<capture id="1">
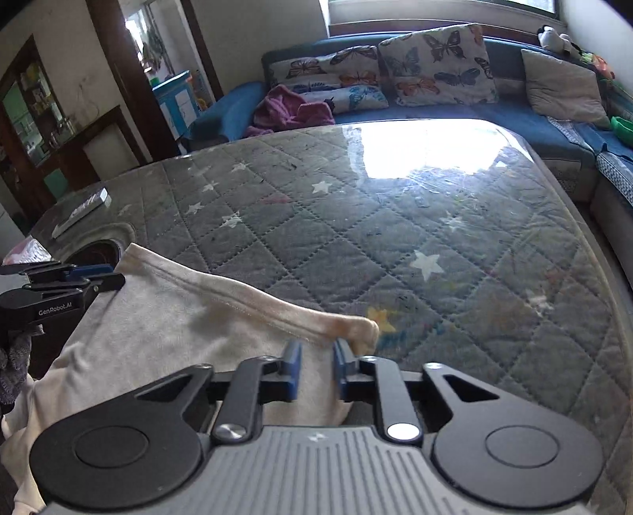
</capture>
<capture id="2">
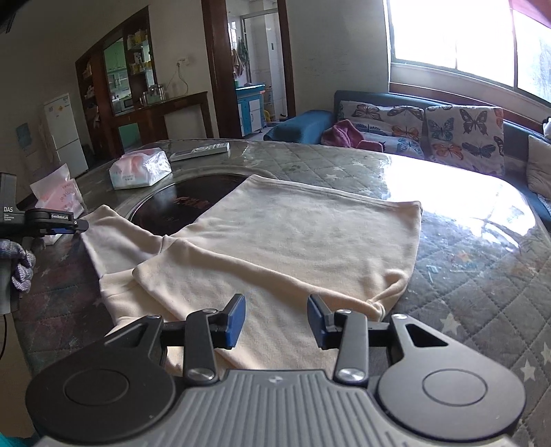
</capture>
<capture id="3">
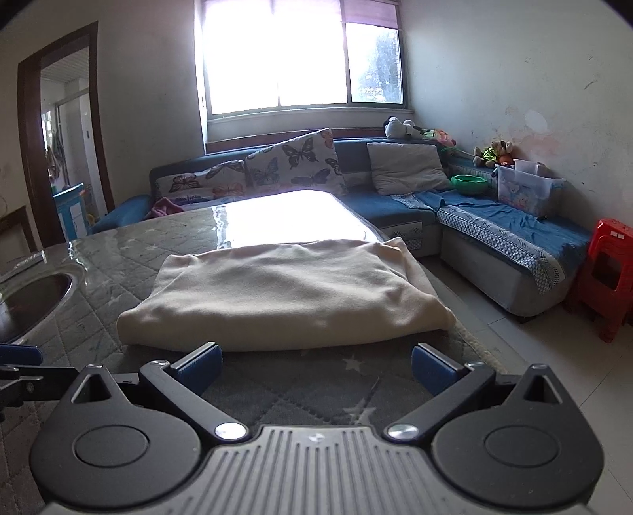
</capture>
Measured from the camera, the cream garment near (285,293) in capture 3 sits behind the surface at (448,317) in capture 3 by 4.6 cm.
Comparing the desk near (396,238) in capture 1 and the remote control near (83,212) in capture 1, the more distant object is the remote control.
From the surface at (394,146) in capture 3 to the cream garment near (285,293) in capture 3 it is 209.0 cm.
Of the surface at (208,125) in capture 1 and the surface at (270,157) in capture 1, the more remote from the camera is the surface at (208,125) in capture 1.
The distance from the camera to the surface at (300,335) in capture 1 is 18.0 cm.
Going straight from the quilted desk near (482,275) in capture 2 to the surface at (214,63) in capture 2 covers 262.1 cm.
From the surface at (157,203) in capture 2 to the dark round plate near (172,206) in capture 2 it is 4.4 cm.
